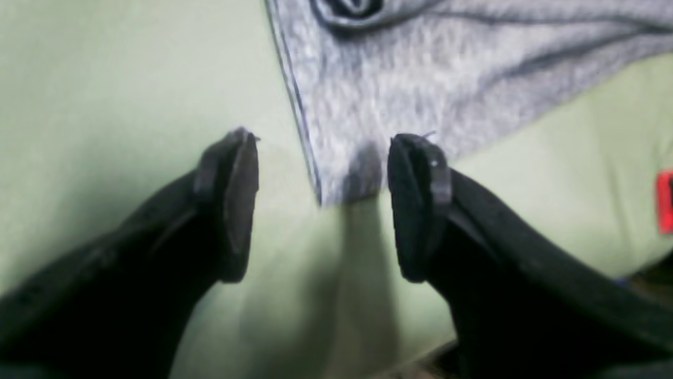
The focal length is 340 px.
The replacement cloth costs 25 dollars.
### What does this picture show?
A grey cloth lies on a pale green surface, with the two dark fingers of a gripper reaching in from the bottom of the view.

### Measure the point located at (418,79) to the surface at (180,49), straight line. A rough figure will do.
10 cm.

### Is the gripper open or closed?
It is open.

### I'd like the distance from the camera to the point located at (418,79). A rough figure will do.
15 cm.

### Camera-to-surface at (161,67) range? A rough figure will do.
11 cm.

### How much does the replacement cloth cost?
25 dollars

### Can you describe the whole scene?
Two dark gripper fingers point towards a corner of a heathered grey cloth on a pale, greenish surface. The cloth stretches up and to the right, with a fold near the top. A small part of something red shows at the right edge.

